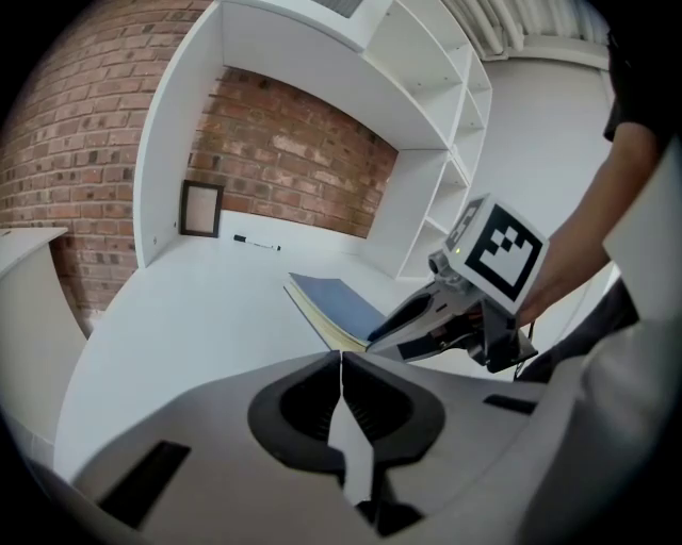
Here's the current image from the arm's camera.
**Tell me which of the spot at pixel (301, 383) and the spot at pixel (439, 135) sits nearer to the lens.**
the spot at pixel (301, 383)

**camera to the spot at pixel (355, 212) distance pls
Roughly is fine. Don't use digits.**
twenty-eight inches

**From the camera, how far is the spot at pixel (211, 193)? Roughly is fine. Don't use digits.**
thirteen inches

